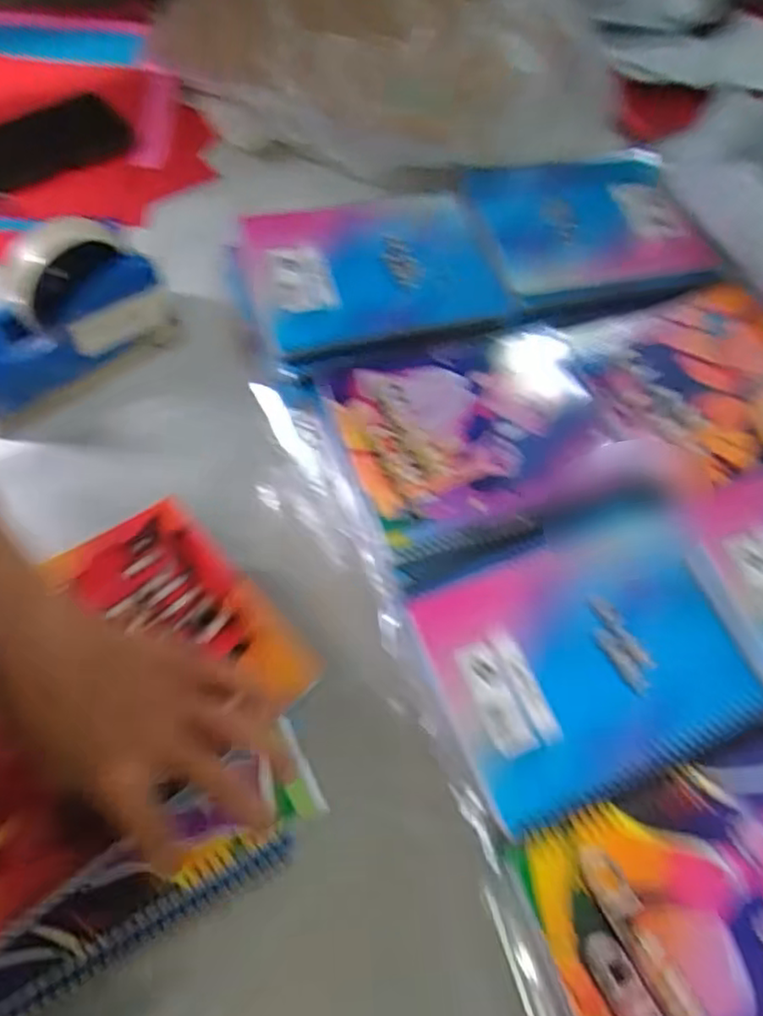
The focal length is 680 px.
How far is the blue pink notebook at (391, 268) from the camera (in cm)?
55.7
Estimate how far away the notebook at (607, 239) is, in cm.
60.5
